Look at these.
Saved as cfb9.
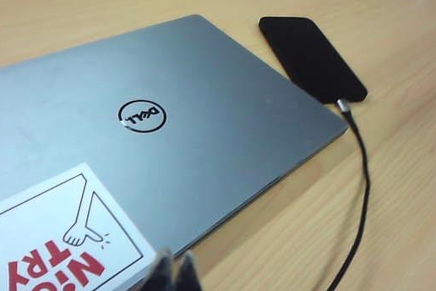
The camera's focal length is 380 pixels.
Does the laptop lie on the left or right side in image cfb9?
Left.
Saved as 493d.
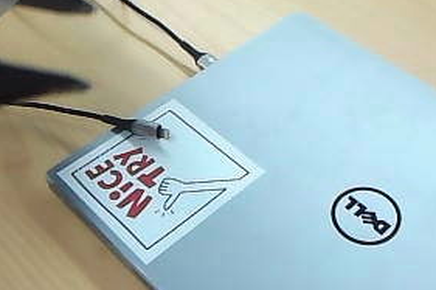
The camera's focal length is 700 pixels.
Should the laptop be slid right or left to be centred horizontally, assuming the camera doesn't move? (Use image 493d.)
Left.
